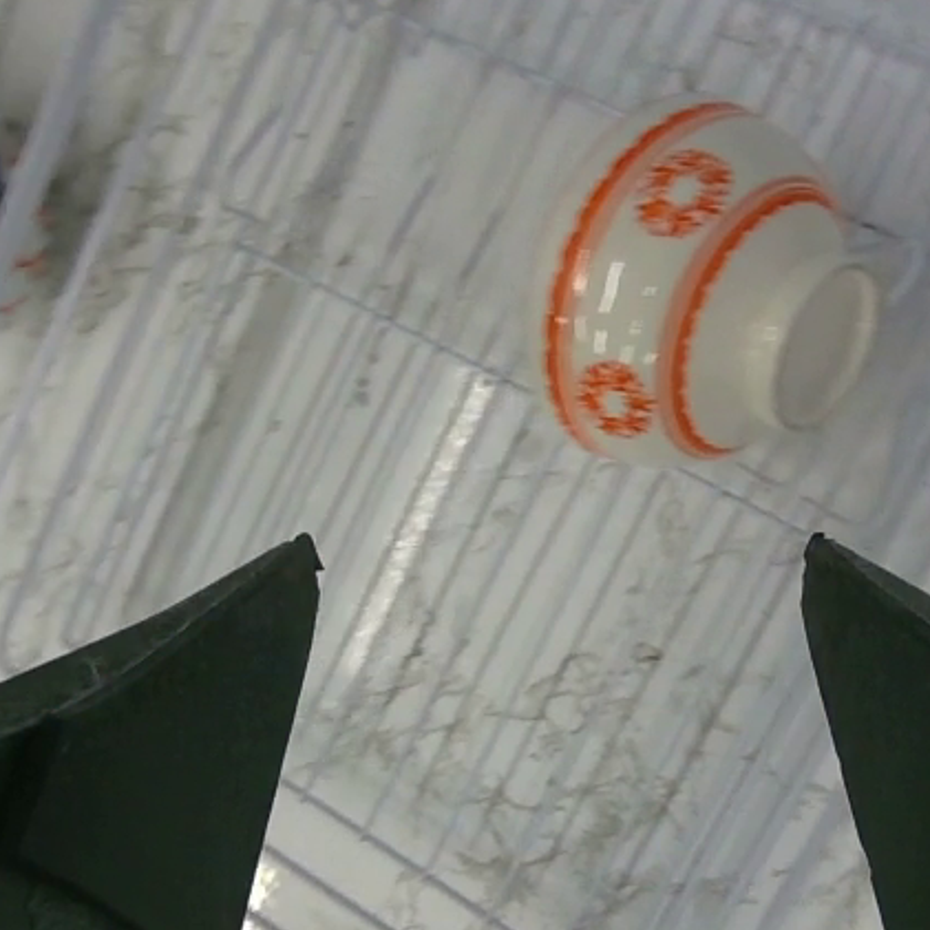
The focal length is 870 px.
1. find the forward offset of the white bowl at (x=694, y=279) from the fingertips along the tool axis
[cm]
9 centimeters ahead.
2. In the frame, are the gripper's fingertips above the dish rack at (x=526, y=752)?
Yes.
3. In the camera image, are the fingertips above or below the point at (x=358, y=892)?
In the camera image, the fingertips are above the point at (x=358, y=892).
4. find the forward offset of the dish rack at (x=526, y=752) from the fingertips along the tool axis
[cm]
5 centimeters ahead.
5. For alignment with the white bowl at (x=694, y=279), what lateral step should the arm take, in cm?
3 centimeters right or so.
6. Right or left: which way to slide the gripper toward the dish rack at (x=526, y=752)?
That's left.
